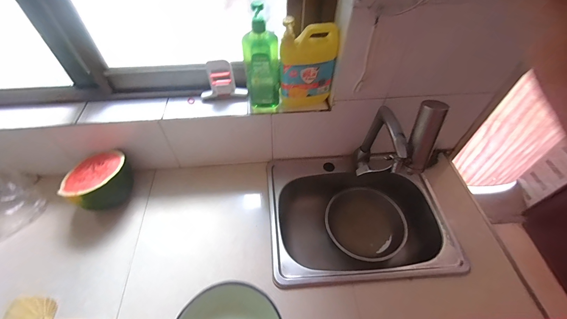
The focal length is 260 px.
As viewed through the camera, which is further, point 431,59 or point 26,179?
point 26,179

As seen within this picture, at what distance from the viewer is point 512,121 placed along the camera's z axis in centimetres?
125.4

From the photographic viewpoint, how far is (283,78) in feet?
2.307

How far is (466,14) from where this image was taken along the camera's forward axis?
572mm

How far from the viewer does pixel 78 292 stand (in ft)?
2.143

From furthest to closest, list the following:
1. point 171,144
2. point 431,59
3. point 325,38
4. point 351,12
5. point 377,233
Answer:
point 377,233, point 171,144, point 431,59, point 325,38, point 351,12

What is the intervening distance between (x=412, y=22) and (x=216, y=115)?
55.9 centimetres

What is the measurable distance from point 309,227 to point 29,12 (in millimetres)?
957

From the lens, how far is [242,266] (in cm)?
68.8

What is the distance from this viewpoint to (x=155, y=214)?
78.1cm

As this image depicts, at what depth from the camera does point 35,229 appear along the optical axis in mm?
787

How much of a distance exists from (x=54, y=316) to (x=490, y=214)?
6.918 feet

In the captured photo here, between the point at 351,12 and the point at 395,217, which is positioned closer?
the point at 351,12

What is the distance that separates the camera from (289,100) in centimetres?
75.6

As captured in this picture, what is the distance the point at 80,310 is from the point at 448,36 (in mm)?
1114

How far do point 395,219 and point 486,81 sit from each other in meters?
0.479

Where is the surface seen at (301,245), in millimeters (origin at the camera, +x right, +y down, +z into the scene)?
(58, 283, 869)

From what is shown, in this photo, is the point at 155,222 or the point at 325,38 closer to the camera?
the point at 325,38

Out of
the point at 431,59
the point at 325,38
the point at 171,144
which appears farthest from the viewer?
the point at 171,144

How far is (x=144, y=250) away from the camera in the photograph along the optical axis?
2.342ft

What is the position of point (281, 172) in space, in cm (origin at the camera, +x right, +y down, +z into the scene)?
(-0.7, 4.4, 88.5)

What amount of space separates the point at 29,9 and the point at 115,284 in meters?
0.697

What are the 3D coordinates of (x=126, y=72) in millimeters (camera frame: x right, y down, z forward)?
(-467, -257, 764)
